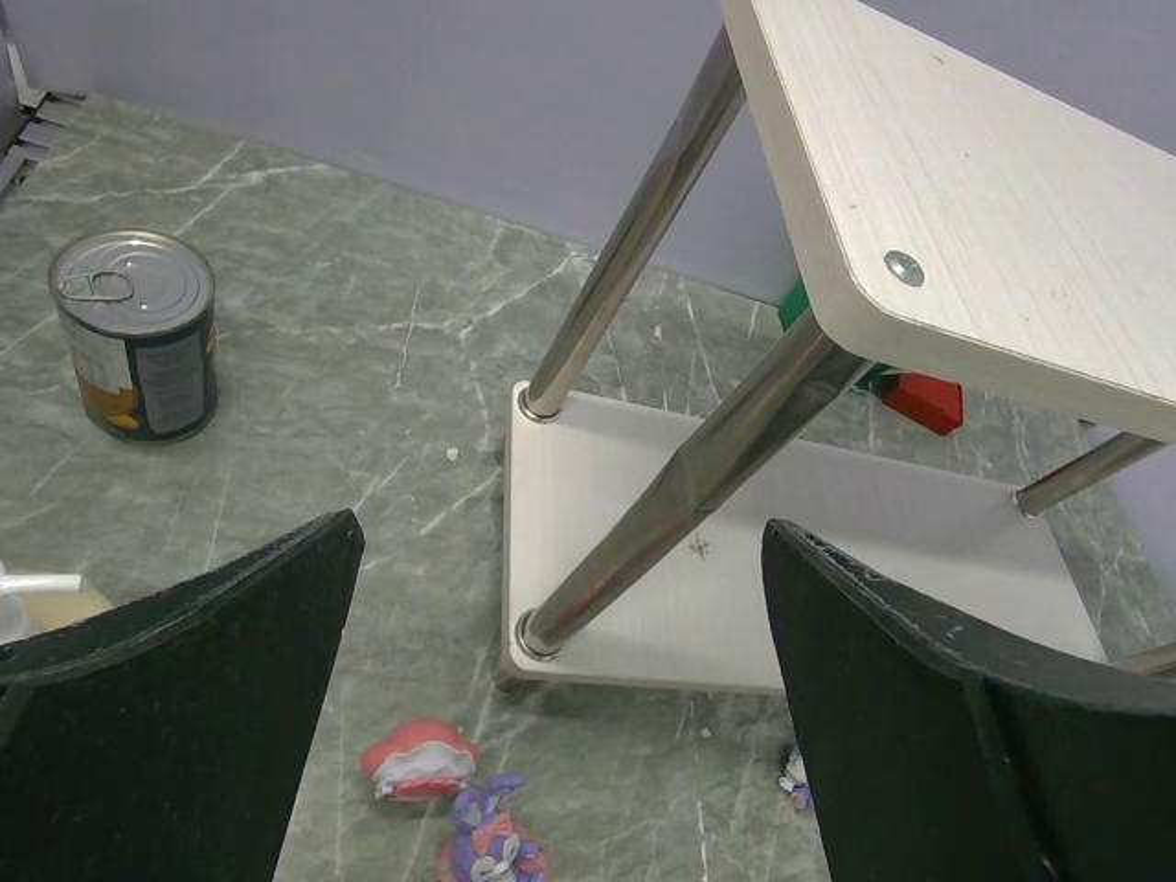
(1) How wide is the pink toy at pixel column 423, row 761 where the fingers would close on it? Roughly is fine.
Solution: 4 cm
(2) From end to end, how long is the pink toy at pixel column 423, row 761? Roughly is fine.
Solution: 6 cm
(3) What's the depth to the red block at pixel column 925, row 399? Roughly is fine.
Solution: 74 cm
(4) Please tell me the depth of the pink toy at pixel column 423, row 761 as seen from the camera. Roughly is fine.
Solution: 35 cm
